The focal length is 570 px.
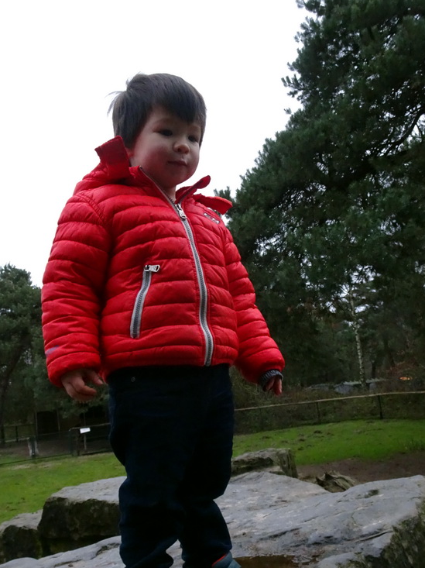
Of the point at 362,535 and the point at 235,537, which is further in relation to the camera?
the point at 235,537

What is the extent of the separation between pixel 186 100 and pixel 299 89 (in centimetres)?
743

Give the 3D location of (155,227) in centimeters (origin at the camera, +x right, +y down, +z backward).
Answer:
(-18, -18, -180)

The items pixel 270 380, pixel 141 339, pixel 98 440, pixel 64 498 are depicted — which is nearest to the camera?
pixel 141 339

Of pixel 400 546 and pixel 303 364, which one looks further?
pixel 303 364

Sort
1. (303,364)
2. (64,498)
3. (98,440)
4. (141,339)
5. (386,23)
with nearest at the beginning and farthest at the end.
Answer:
1. (141,339)
2. (64,498)
3. (386,23)
4. (303,364)
5. (98,440)

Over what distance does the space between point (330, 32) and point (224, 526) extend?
7598 millimetres

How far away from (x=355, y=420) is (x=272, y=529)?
13403mm

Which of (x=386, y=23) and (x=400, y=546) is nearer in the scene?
(x=400, y=546)

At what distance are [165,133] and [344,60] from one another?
23.1 feet

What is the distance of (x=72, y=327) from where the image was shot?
1.64 m

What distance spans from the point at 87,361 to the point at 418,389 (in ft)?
54.6

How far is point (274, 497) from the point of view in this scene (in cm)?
371

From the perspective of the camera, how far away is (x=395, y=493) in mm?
2671

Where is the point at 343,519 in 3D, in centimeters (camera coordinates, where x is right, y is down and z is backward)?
(58, 104, -246)

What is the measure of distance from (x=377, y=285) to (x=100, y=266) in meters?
5.63

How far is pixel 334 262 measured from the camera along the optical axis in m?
6.52

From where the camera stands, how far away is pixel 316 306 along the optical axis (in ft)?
27.7

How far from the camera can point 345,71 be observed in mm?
8078

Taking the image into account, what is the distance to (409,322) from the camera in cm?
1147

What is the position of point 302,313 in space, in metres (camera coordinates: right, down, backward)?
(1.36, 0.45, -8.63)

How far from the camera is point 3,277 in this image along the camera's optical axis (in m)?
24.7

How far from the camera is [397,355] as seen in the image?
27.0 m
